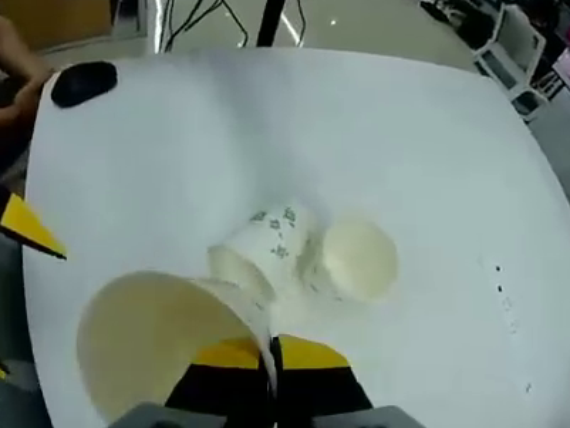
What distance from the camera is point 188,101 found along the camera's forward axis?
35.9 cm

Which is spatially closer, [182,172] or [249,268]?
[249,268]

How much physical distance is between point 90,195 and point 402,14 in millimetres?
3445

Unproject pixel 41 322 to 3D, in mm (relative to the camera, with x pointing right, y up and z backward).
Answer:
(-230, -111, -204)

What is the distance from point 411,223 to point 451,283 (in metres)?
0.102

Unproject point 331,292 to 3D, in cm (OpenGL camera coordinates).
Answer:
(3.9, -6.4, -23.8)

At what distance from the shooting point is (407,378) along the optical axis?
0.283 meters

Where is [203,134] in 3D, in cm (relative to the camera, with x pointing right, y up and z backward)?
(-9.8, 9.6, -34.3)

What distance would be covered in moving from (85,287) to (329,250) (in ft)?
0.743

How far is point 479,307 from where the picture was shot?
1.150 feet

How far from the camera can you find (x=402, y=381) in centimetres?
28.0

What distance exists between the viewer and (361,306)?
30.7 cm

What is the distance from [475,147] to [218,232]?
1.743 feet

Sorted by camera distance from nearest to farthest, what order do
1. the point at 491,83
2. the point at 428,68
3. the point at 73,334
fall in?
the point at 73,334 < the point at 428,68 < the point at 491,83

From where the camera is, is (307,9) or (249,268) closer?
(249,268)

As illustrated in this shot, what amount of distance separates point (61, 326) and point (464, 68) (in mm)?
3302

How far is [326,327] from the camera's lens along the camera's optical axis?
11.27 inches

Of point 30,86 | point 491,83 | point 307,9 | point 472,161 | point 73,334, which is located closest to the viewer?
point 73,334

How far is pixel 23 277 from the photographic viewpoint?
215 mm

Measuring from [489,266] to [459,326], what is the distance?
126 millimetres

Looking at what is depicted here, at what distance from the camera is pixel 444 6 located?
2984mm

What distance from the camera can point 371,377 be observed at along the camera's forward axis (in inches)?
10.80

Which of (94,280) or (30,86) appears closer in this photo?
(94,280)
